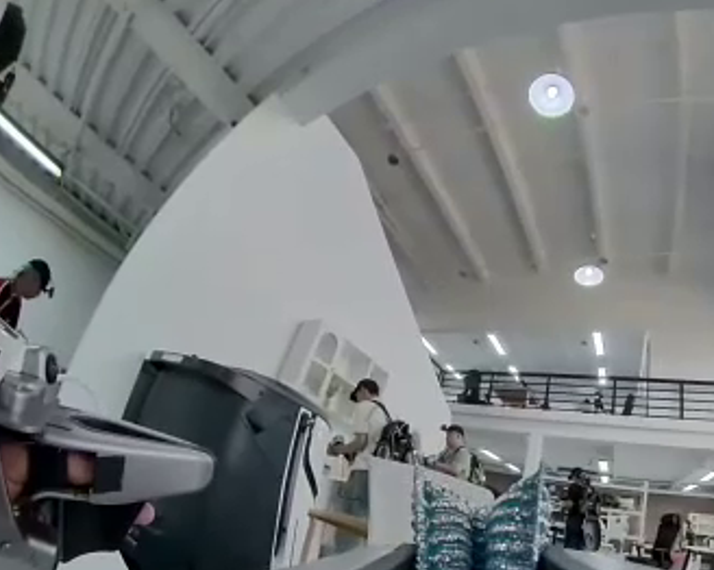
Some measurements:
> How far does the camera sit from the point at [345, 168]? (in m) No need to be exact.
3.5 metres
> Judge whether the point at [527, 270] lies more than 13 metres away from the camera. Write 1 for yes and 0 for no.
0
> what's the gap in depth from the point at [190, 410] to the point at [643, 212]
(in m) No need to be exact.
3.2 metres
> Which lies at the greater depth: the point at [621, 423] or the point at [466, 118]?
the point at [466, 118]
> What depth would a depth sensor at the camera report for the point at [499, 203]? (in m) No need to be exact.
6.1 metres
